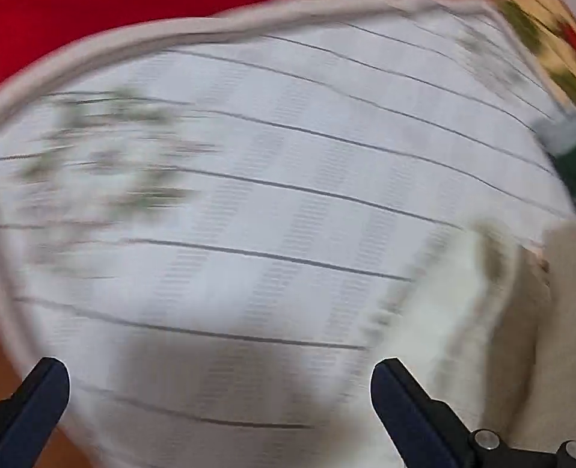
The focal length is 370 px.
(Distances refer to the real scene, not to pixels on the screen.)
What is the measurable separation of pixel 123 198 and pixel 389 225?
195mm

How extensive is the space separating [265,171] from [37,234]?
17.3 centimetres

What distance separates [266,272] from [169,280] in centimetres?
6.3

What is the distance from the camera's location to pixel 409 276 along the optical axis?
26.6cm

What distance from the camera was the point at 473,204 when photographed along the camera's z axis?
0.313 m

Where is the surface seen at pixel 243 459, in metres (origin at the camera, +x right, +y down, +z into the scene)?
(-0.023, 0.142, 0.201)

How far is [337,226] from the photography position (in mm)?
265

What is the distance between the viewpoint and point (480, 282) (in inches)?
11.38

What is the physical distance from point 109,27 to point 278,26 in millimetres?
161

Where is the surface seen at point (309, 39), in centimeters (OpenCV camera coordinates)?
(2.9, -19.2, 33.0)

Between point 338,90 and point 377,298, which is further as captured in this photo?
point 338,90

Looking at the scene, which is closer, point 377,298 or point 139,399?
point 139,399

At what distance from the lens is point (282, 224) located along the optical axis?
25.5cm

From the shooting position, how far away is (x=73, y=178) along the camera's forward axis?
8.93 inches

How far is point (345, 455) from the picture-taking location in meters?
0.206

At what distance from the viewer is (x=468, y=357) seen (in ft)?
0.867

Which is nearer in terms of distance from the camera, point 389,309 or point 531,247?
point 389,309

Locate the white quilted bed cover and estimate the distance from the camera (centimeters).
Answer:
(245,205), 25.3 centimeters
